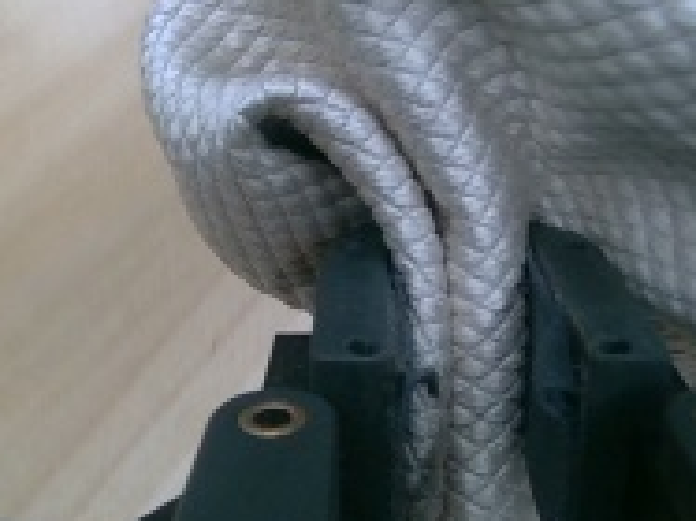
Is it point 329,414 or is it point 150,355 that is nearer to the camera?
point 329,414

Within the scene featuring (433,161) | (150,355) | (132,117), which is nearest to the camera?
(433,161)

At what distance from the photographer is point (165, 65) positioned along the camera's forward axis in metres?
0.110

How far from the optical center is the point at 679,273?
3.64 inches

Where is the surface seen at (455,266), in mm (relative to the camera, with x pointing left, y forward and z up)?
(-12, 93, -1)

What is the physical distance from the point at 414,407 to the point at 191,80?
0.168 feet

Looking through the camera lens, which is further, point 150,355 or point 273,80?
point 150,355

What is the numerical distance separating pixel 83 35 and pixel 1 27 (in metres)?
0.026

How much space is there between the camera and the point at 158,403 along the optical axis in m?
0.189

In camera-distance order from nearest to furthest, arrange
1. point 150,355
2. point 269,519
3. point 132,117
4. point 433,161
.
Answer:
point 269,519 < point 433,161 < point 150,355 < point 132,117

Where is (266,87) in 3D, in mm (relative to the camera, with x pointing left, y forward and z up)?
(9, 95, 20)

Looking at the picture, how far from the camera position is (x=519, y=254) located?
0.308 feet

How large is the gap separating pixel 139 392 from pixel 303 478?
0.135 meters

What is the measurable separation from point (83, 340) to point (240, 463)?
14.3 cm

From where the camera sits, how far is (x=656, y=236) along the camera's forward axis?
94 millimetres

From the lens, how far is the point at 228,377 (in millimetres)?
192

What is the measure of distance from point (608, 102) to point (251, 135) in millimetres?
41

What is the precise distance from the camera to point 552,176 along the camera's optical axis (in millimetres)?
99

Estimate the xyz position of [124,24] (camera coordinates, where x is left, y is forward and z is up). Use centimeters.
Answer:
(6.8, 24.8, 7.2)

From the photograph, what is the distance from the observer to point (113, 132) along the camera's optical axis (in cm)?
22.8

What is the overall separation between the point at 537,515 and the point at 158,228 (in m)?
0.149

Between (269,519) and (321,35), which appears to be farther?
(321,35)

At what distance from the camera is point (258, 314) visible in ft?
0.657
